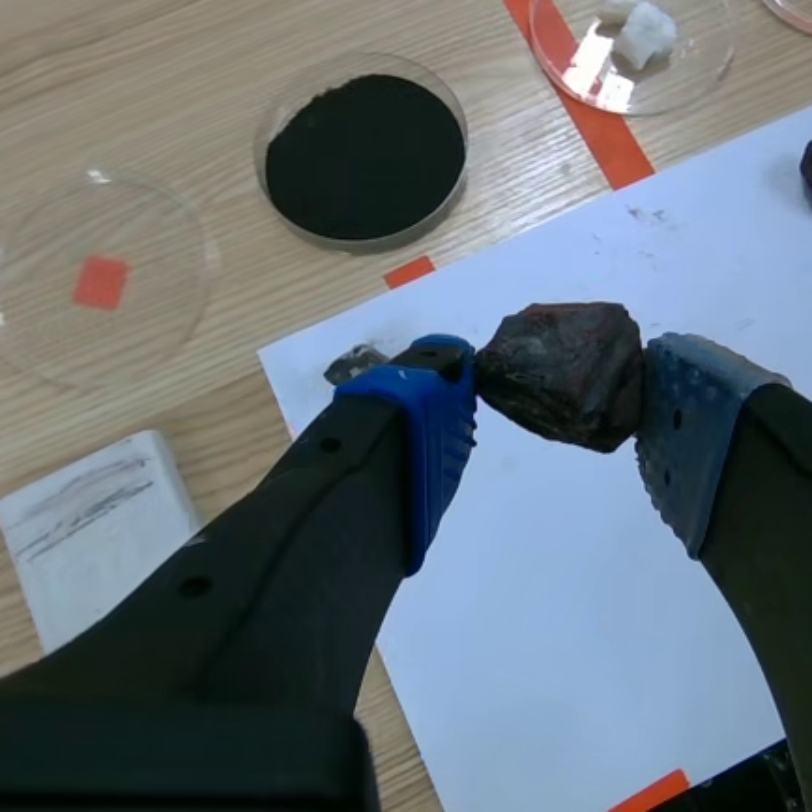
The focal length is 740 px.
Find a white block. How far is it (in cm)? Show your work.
Pixel: (94, 509)
Edges: (17, 579), (187, 497)
Apparent size = √((187 - 17)² + (579 - 497)²) = 189 px
Physical size ≈ 6.5 cm
Distance from the camera = focal length × physical size / apparent size = 740 × 6.5 / 189 = 25.4 cm
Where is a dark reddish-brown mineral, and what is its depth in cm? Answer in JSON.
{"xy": [562, 371], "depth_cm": 13.0}
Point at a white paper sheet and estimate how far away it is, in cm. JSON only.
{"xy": [637, 532], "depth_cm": 26.7}
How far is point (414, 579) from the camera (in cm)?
26.3
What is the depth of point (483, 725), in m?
0.250
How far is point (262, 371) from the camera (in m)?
0.286
